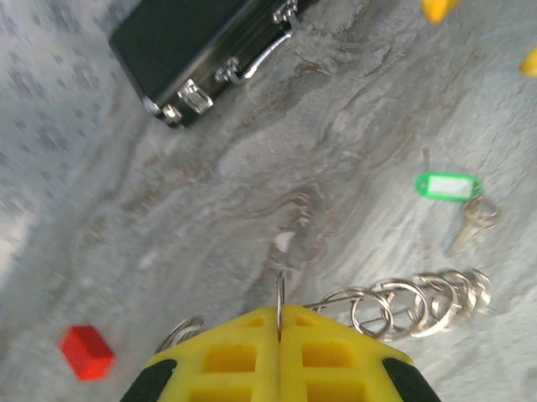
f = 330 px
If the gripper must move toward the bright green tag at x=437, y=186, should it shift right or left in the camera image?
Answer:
right
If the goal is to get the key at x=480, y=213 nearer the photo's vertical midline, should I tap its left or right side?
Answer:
right
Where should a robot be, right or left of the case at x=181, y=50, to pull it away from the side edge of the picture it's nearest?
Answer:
right
